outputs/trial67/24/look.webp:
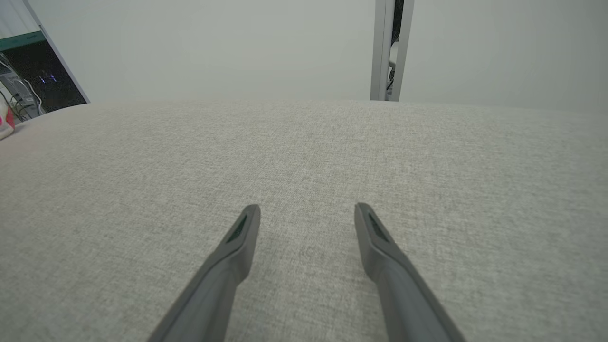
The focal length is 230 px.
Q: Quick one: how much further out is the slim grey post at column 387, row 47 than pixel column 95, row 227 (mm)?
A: 307 mm
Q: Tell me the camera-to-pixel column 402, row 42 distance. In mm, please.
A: 430 mm
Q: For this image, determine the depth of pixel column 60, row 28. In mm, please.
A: 616 mm
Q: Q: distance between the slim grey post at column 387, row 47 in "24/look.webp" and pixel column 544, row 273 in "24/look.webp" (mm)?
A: 454 mm
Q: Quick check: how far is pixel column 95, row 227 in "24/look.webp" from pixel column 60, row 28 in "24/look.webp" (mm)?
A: 863 mm
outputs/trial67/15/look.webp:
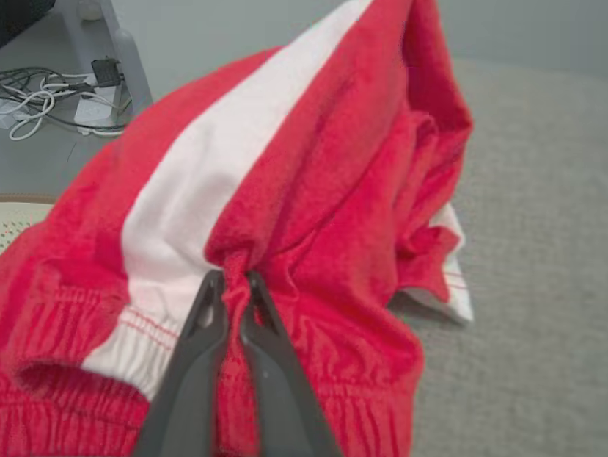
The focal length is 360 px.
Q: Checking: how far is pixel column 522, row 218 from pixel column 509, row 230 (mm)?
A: 10 mm
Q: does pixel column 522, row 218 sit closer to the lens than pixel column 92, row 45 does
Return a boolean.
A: True
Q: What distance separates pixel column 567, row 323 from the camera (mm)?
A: 131 mm
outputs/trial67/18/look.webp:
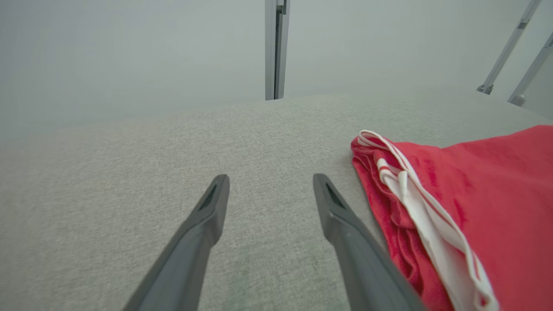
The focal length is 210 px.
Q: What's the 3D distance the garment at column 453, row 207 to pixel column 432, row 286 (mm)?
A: 68 mm
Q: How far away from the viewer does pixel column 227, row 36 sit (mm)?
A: 496 mm
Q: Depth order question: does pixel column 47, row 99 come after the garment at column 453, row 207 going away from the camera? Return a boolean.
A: True
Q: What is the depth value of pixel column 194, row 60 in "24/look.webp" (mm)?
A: 571 mm
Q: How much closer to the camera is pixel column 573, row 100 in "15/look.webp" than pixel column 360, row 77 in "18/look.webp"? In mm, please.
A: 454 mm
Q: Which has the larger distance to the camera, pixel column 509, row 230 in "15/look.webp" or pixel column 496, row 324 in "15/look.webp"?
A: Pixel column 509, row 230 in "15/look.webp"
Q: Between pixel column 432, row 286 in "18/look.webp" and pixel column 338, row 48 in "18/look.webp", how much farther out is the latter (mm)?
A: 484 mm
